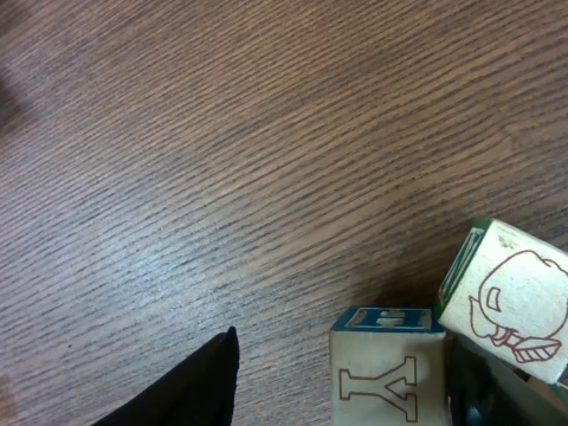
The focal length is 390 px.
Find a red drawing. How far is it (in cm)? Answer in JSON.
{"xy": [518, 315], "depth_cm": 9.0}
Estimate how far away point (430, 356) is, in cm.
9.3
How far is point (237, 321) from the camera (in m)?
0.14
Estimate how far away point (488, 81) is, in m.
0.12
